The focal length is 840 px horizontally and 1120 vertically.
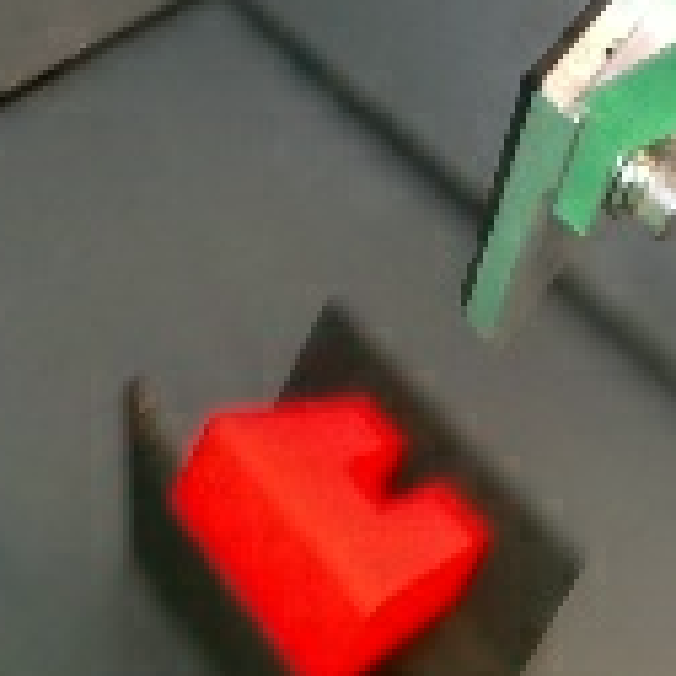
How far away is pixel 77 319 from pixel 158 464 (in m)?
0.127

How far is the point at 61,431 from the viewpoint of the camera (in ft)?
1.095

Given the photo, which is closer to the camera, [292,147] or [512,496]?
[512,496]

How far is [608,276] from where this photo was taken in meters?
0.407

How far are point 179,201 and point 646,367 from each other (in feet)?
0.749

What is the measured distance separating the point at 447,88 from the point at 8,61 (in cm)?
23.3

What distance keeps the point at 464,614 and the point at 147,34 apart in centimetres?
30.9

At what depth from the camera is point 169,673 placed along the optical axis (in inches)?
11.54

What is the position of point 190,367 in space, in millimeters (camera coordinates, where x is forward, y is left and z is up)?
(361, 64, -9)

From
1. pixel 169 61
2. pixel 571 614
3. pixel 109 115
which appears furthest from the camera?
pixel 169 61

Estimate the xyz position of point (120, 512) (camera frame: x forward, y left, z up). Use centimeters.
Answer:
(32.0, 8.4, -5.0)

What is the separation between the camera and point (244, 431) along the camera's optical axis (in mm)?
244

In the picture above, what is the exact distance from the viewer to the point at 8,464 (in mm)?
322

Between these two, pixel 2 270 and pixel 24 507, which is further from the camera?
pixel 2 270

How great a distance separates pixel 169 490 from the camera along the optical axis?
25.9 centimetres

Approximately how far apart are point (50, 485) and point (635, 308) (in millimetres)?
266

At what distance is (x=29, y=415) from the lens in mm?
335

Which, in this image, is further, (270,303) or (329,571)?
(270,303)

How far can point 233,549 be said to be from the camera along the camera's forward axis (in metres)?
0.239

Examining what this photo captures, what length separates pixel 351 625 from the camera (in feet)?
0.732

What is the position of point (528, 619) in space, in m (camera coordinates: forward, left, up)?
(0.305, -0.065, -0.072)

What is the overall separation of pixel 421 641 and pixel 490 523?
4.0cm

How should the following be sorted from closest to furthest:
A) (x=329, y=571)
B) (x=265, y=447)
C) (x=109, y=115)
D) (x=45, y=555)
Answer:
(x=329, y=571) → (x=265, y=447) → (x=45, y=555) → (x=109, y=115)
